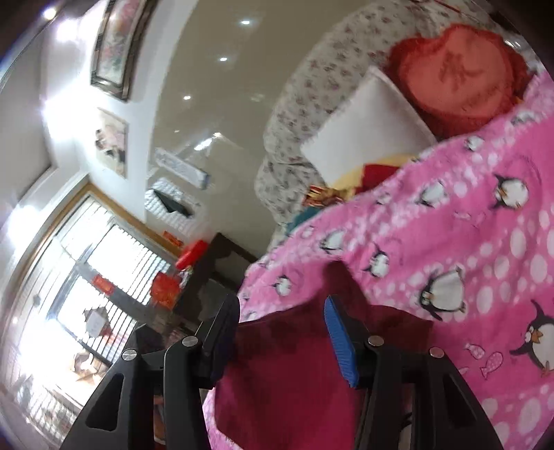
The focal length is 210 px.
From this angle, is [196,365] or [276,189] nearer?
[196,365]

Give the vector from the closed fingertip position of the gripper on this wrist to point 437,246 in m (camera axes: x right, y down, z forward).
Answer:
(0.162, -0.035, 0.047)

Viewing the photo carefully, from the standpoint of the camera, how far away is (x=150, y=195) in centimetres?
185.6

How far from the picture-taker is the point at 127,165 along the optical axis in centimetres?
161.8

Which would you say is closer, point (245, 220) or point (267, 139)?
point (267, 139)

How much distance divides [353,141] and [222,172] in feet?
3.464

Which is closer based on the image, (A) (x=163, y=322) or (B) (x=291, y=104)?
(B) (x=291, y=104)

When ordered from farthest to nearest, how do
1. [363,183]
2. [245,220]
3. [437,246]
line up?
1. [245,220]
2. [363,183]
3. [437,246]

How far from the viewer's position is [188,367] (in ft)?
0.202

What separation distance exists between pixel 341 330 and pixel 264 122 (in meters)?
1.145

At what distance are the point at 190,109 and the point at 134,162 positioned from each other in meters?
0.951

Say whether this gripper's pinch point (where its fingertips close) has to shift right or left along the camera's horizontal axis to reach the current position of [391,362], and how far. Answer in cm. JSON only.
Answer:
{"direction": "right", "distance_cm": 4.0}

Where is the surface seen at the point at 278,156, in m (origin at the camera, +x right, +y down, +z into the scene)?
(0.000, -0.371, 0.840)

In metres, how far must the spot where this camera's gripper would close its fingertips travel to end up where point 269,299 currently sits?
0.281

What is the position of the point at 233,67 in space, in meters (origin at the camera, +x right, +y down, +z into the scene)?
(-0.226, -0.906, 0.792)

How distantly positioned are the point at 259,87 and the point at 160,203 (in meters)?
1.571

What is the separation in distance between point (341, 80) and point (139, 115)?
4.898 feet

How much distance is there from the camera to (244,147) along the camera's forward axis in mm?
1162

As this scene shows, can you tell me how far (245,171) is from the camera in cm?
130.5

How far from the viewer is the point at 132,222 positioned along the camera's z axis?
226.7 cm

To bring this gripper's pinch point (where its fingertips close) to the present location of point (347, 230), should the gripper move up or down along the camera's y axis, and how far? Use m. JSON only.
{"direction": "up", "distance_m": 0.062}

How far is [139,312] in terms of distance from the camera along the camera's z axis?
195.4cm

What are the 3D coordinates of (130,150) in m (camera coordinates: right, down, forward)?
(-1.346, -0.862, 1.459)

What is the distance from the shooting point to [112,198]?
218.8 cm

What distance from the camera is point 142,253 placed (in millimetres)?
2270

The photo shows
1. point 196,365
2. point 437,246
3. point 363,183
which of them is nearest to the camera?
point 196,365
